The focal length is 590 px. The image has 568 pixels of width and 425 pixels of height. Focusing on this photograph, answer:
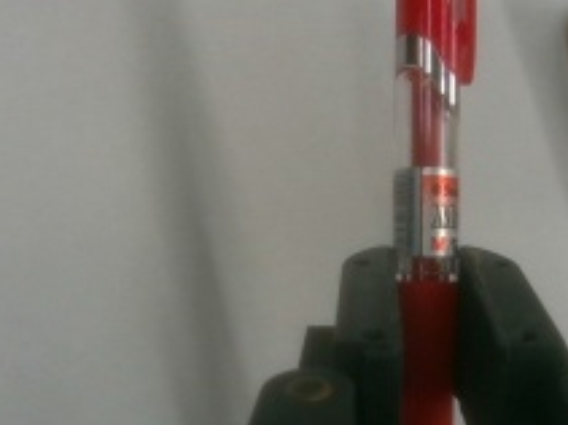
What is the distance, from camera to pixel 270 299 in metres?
0.157

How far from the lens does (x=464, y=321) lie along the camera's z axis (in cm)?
8.2

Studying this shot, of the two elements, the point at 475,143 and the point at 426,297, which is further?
the point at 475,143

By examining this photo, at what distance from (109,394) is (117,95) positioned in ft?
0.238

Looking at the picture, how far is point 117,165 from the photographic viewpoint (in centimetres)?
15.0

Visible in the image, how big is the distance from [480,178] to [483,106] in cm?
3.0

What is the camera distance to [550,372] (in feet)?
0.204

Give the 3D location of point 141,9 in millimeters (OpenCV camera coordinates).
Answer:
(-36, -53, 165)

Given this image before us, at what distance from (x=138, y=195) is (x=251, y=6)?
0.228 ft

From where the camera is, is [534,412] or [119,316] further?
[119,316]

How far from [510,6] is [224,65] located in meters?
0.137

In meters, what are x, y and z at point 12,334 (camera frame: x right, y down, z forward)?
(-0.056, 0.026, 0.130)

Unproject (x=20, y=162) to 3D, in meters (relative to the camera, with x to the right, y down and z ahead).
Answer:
(-0.058, -0.011, 0.141)

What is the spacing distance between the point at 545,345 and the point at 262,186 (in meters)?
0.111

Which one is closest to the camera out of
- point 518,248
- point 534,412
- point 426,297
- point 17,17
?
point 534,412

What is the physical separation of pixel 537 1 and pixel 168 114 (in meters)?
0.179

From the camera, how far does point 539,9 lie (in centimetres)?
24.8

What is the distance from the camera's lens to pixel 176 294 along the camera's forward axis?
0.147 m

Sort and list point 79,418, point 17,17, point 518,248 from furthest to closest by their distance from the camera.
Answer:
1. point 518,248
2. point 17,17
3. point 79,418

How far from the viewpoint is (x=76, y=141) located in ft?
0.486

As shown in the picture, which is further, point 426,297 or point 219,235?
point 219,235

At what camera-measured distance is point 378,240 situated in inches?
6.96

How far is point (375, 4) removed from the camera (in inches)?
8.04
